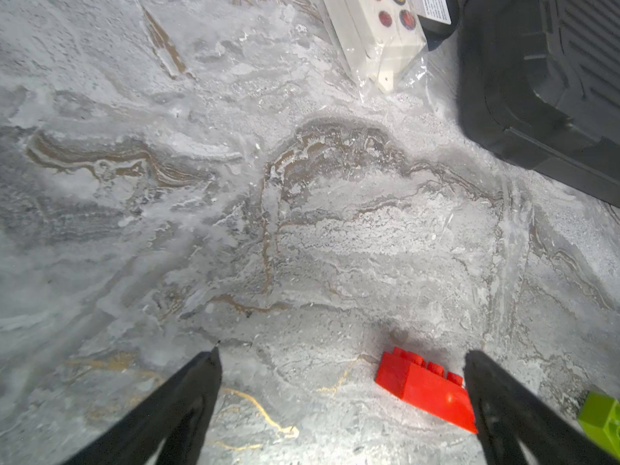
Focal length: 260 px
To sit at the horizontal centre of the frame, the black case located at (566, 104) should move left.
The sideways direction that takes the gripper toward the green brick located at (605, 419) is right.
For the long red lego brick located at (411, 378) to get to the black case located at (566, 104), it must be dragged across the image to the right.
